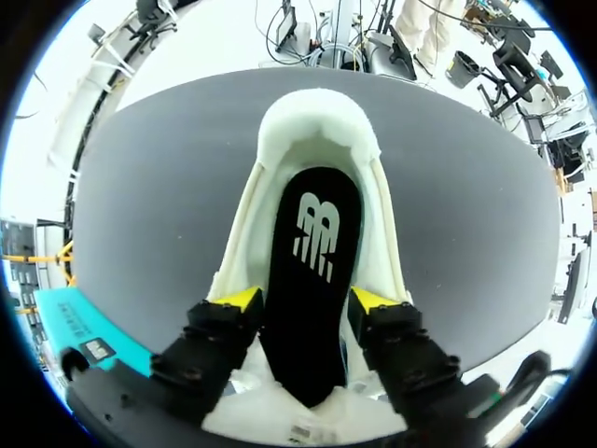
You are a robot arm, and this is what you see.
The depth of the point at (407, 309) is 3.0 inches.
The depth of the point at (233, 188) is 7.3 inches.
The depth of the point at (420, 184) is 6.9 inches.
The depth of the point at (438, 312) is 6.4 inches.
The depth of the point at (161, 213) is 7.4 inches.
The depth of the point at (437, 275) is 6.5 inches.
